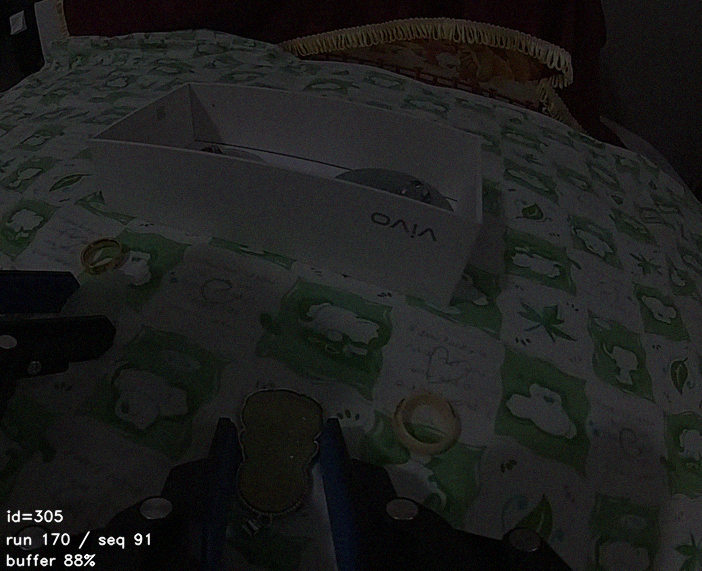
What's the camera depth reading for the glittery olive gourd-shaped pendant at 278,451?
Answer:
11.4 centimeters
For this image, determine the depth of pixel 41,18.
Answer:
41.8 centimeters
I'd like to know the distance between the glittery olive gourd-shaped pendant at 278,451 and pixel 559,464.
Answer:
10.3 centimeters
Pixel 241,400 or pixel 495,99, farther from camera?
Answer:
Pixel 495,99
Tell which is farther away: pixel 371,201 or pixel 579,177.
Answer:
Pixel 579,177
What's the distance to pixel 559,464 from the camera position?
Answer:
12.7 centimeters
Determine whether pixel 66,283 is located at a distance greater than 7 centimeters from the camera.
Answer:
Yes
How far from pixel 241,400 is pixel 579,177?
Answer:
33.1 centimeters
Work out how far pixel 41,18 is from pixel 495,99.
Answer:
69.3 centimeters
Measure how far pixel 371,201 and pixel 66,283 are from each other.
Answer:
12.9 centimeters
